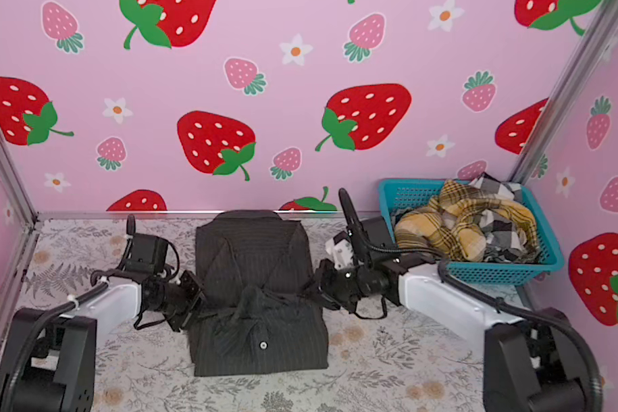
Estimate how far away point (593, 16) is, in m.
0.896
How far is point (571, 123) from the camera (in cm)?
101.1
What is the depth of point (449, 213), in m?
1.107
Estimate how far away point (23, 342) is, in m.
0.541
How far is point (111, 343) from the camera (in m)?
1.006
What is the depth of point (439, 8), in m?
0.895
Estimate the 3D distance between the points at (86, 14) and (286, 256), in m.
0.630
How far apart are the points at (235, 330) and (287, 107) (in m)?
0.489
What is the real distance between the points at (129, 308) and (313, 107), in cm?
61.3
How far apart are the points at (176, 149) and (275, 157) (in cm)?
22.9
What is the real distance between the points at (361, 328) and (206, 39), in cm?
65.1
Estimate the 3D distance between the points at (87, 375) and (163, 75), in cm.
66.7
